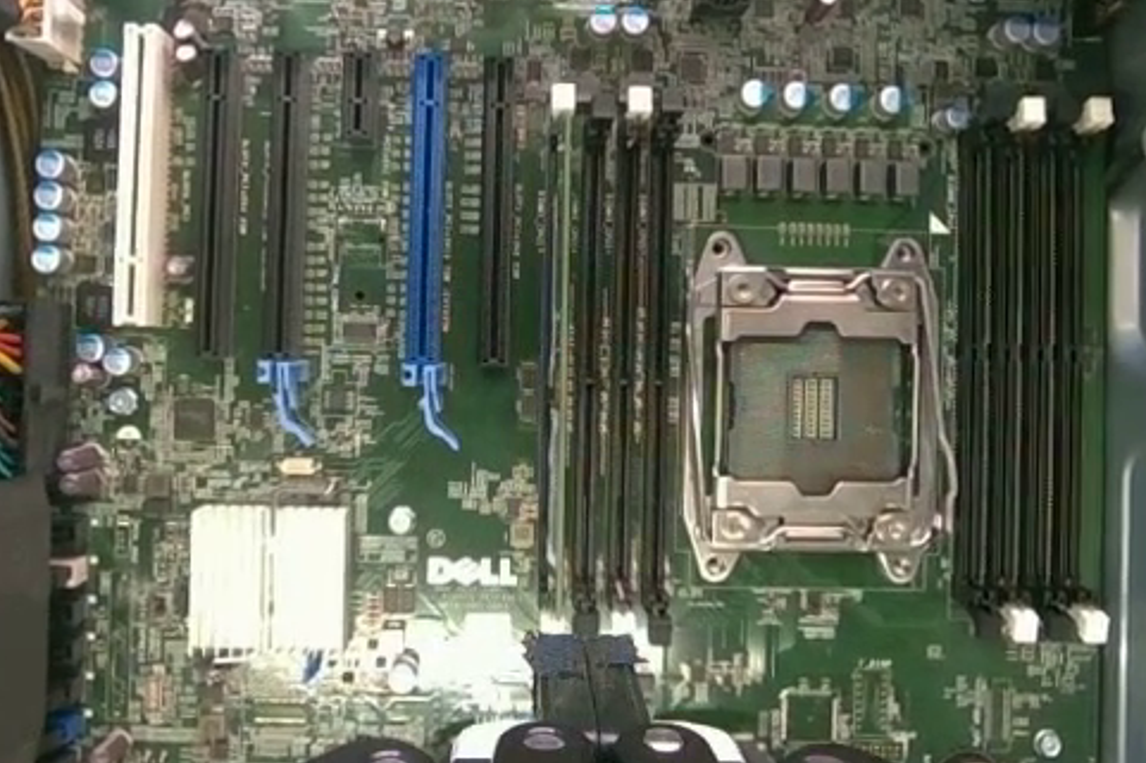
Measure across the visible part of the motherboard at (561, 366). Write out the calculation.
True size ≈ 30.7 cm
Endpoints: (75, 377), (1099, 354)
Size in the image = sqrt((1099 - 75)^2 + (377 - 354)^2) = 1024 px
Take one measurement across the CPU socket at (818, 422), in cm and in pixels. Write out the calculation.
True size ≈ 8.5 cm
Endpoints: (818, 268), (818, 551)
Size in the image = 551 - 268 = 283 px
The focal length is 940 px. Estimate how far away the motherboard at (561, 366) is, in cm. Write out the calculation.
Distance = focal length * true size / size in the image = 940 * 30.7 / 1024 = 28.2 cm
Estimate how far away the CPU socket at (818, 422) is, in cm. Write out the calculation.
Distance = focal length * true size / size in the image = 940 * 8.5 / 283 = 28.2 cm
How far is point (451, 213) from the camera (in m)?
0.283
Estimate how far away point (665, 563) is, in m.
0.280
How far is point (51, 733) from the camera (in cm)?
26.4
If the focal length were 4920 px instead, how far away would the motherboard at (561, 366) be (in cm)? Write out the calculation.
Distance = focal length * true size / size in the image = 4920 * 30.7 / 1024 = 147.5 cm
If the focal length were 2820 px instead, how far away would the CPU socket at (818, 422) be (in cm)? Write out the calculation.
Distance = focal length * true size / size in the image = 2820 * 8.5 / 283 = 84.7 cm
